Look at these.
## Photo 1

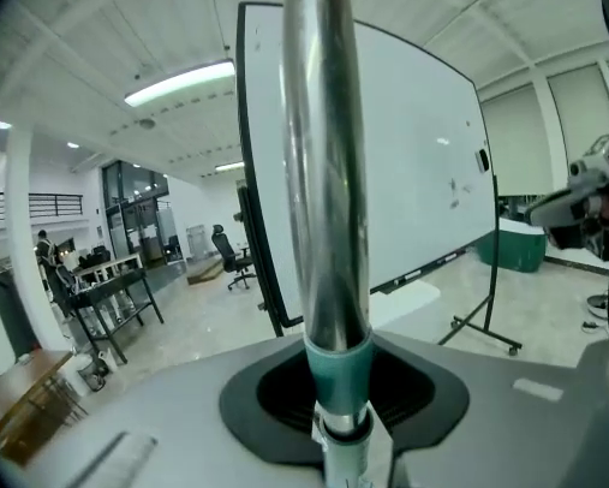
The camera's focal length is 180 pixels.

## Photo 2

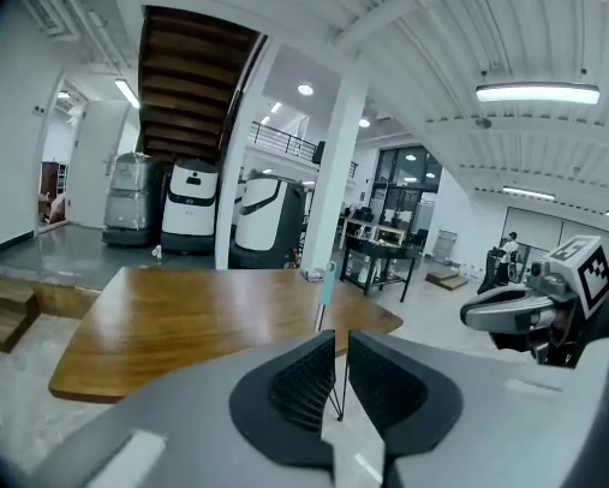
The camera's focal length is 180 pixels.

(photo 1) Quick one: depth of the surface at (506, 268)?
1.450 m

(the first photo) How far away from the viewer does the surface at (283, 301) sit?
0.407 m

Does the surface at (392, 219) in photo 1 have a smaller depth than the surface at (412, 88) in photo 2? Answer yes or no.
Yes

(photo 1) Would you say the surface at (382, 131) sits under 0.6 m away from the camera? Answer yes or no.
Yes

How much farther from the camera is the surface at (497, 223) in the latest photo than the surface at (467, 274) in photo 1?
1.385 m

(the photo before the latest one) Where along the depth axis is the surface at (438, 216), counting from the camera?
0.513 m

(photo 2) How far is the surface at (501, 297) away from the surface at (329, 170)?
1.658 m

